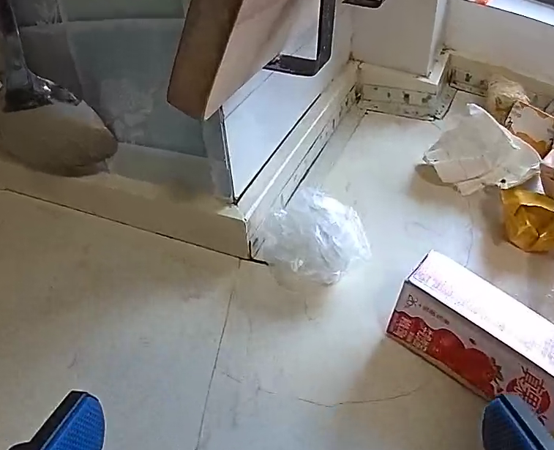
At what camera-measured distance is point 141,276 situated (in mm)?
329

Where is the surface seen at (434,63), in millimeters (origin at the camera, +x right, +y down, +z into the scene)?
(177, -188, 473)

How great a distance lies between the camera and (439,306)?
0.240m

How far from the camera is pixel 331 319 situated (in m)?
0.296

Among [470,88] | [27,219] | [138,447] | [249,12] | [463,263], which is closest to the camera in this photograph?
[249,12]

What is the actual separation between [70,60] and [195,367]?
0.732ft

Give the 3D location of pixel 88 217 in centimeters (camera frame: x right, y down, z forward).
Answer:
(-16.7, -0.9, 37.8)

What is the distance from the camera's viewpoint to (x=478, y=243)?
1.112 ft

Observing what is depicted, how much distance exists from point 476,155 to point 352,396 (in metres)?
0.237

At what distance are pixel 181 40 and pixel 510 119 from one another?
0.340m

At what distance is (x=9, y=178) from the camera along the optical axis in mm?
399

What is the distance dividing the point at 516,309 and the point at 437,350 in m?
0.056

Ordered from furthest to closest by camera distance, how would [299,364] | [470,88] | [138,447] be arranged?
1. [470,88]
2. [299,364]
3. [138,447]

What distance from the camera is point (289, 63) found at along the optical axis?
0.827 feet

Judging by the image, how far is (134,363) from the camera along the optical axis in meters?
0.278

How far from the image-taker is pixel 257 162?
0.337 meters

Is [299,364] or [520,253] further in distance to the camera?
[520,253]

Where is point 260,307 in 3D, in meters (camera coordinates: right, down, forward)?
(-0.011, 0.056, 0.305)

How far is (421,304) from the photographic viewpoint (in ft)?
0.819

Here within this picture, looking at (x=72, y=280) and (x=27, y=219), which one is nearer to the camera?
(x=72, y=280)

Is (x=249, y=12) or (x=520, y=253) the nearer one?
(x=249, y=12)

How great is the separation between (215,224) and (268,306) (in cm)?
7.0

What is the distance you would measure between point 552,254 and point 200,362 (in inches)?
11.49
